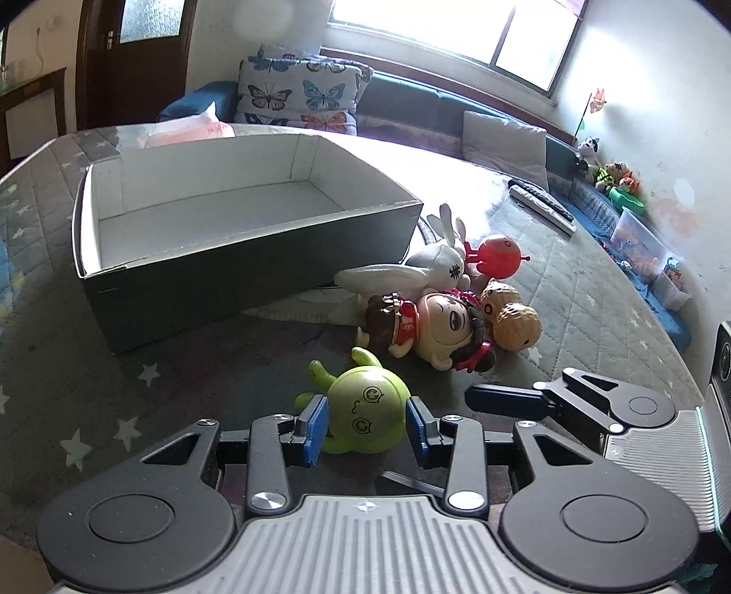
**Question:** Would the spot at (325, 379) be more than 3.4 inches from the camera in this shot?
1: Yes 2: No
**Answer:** 1

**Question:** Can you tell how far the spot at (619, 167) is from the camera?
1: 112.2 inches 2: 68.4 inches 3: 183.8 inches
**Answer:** 2

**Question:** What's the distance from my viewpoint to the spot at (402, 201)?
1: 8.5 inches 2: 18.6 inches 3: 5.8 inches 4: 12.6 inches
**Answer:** 4

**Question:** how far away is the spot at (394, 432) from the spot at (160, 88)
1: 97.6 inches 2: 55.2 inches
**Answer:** 1

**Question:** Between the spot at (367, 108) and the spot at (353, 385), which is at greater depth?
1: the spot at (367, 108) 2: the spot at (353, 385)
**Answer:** 1

